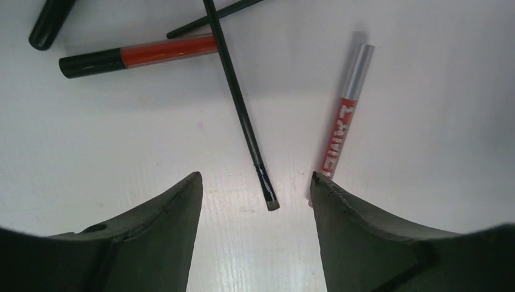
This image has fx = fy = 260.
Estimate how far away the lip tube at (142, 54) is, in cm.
16.0
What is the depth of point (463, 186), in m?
0.246
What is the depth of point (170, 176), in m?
0.205
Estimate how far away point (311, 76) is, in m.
0.193
